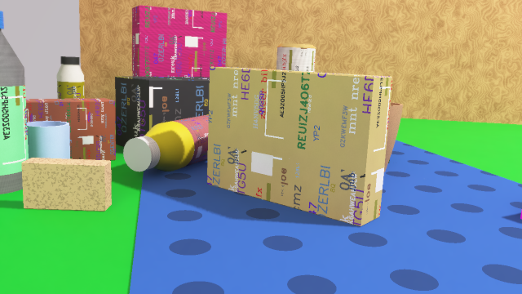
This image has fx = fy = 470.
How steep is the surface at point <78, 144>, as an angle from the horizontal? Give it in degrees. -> 90 deg
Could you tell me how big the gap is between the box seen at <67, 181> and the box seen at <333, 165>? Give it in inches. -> 4 inches
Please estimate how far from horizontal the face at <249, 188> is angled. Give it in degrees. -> 90 deg
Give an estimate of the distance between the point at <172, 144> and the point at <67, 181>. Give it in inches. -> 5 inches
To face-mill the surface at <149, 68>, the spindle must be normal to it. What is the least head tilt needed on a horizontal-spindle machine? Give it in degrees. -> 0 deg
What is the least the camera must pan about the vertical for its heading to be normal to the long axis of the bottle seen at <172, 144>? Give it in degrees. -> 67 deg
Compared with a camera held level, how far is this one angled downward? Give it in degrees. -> 10 deg
